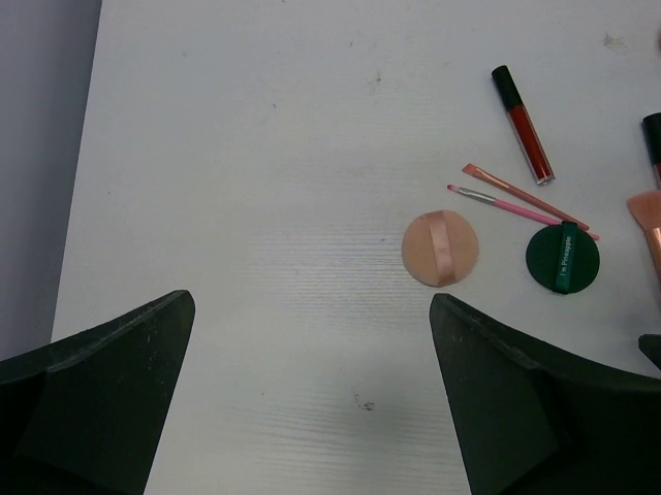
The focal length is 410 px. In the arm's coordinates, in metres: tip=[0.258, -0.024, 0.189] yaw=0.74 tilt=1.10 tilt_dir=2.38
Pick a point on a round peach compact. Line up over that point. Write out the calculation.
Round peach compact: pixel (439, 242)
Going straight down, the gripper lands at: (348, 322)
Error right in the picture: about 0.072 m
Error up in the picture: about 0.059 m
Picture right, in the arm's axes = (cos(yaw), sin(yaw)) = (cos(0.74), sin(0.74)) = (0.738, 0.674)
Picture up, in the arm's axes = (-sin(yaw), cos(yaw)) = (-0.674, 0.738)
Move = error right * picture right + error up * picture up = 0.072 * (0.738, 0.674) + 0.059 * (-0.674, 0.738) = (0.013, 0.092) m
New position = tip + move = (0.258, -0.024) + (0.013, 0.092) = (0.271, 0.068) m
Distance to move = sqrt(0.013^2 + 0.092^2) = 0.093 m
Lined up before the move (within 0.02 m)? 0.093 >= 0.02, so no
